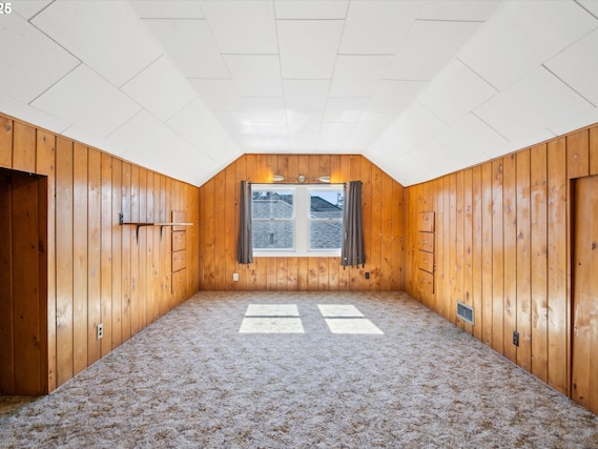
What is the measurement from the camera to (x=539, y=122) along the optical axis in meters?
2.39

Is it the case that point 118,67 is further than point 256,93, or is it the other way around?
point 256,93

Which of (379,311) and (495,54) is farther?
(379,311)

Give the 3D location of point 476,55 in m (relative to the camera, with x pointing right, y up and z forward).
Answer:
(1.15, 1.09, 2.21)

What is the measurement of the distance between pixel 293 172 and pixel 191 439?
4.39 metres

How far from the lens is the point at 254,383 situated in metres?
2.57

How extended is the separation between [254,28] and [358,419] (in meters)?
2.46

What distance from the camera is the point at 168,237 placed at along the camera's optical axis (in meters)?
4.55

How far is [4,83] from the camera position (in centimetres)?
178

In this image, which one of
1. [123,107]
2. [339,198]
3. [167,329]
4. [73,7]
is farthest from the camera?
[339,198]

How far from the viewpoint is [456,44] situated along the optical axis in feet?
7.18

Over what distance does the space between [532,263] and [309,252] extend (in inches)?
139

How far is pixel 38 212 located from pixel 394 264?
487 centimetres

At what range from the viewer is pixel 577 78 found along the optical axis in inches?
74.8

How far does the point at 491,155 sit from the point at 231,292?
4163 millimetres

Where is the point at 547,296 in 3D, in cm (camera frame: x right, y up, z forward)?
(184, -53, 255)

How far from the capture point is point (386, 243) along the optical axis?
574 cm

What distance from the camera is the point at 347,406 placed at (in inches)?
88.3

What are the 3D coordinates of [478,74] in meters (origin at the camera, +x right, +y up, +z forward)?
(1.23, 1.03, 2.34)

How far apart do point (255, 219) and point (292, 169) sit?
1069 mm

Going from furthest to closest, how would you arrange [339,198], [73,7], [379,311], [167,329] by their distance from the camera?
1. [339,198]
2. [379,311]
3. [167,329]
4. [73,7]

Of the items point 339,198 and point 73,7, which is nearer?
point 73,7

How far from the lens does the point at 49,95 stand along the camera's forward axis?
204cm
